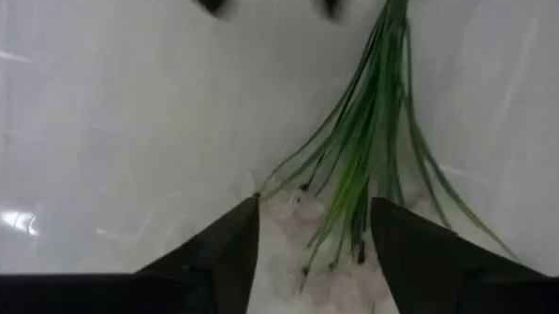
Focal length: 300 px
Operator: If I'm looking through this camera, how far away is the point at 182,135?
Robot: 210 mm.
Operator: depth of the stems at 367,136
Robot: 186 mm.
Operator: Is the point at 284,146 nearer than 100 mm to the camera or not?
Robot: No.
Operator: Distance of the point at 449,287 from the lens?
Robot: 60 mm.
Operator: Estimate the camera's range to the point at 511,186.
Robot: 176 mm.
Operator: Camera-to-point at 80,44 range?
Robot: 214 mm.
